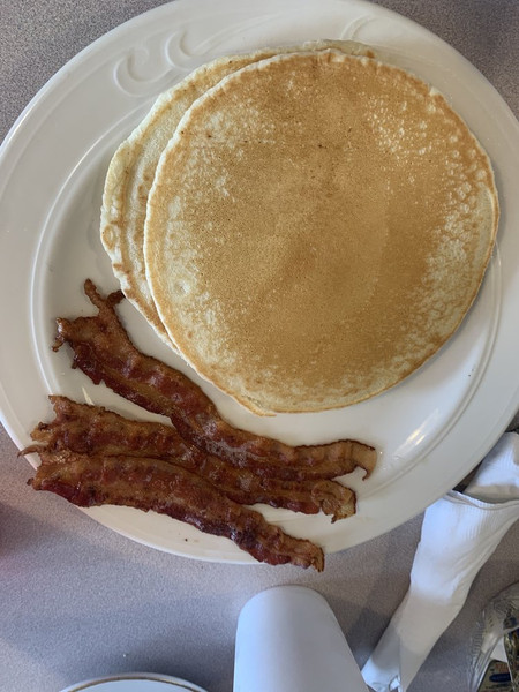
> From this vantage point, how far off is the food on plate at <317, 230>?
0.344m
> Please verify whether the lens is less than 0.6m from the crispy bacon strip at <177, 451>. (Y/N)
Y
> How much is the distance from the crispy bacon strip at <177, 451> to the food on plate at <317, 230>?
0.134m
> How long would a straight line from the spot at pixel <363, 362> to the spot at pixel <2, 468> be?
0.201m
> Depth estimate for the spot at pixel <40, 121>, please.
0.356m
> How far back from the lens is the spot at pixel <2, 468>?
0.410m
